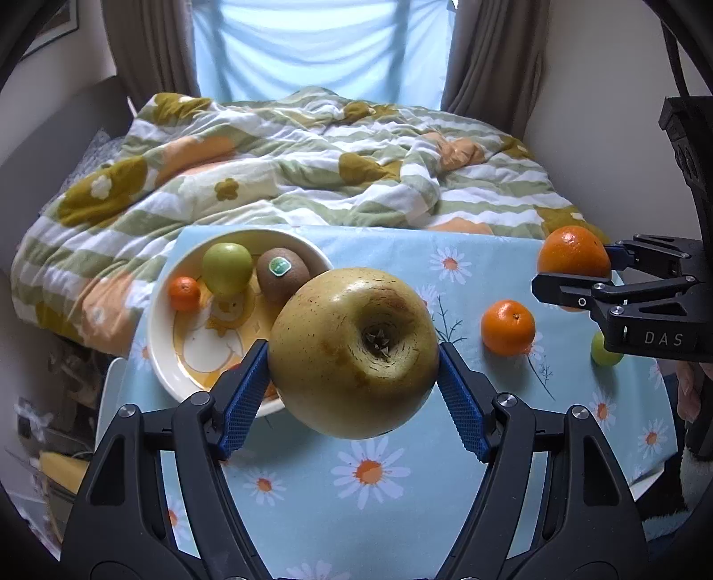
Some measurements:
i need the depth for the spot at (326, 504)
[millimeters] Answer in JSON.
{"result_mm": 164}

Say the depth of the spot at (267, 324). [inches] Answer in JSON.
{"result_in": 10}

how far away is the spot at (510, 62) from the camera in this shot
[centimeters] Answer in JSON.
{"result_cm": 87}

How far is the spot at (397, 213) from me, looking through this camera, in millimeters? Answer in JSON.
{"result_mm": 550}

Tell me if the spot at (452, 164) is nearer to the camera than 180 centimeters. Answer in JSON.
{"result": true}

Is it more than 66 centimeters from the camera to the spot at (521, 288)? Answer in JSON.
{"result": false}

